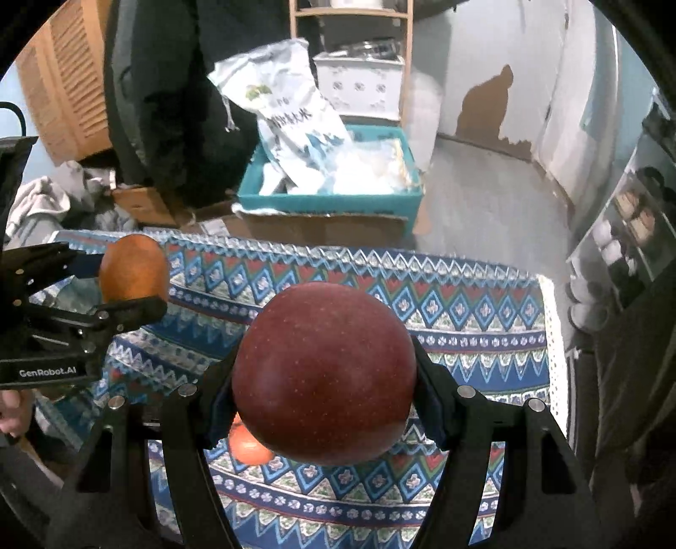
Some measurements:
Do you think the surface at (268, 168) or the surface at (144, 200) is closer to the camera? The surface at (268, 168).
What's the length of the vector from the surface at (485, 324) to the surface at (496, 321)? ~0.7 in.
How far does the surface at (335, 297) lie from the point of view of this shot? ~3.2 in.
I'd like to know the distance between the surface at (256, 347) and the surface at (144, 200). ~40.5 in.
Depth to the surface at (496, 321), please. ~10.9 in.
